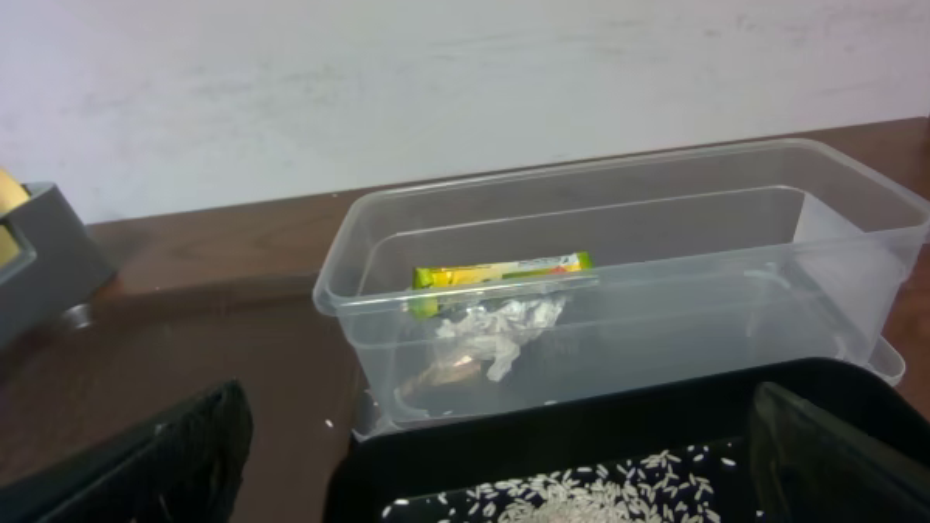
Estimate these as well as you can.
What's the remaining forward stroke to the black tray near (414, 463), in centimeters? 11.2
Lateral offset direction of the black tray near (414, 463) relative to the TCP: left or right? left
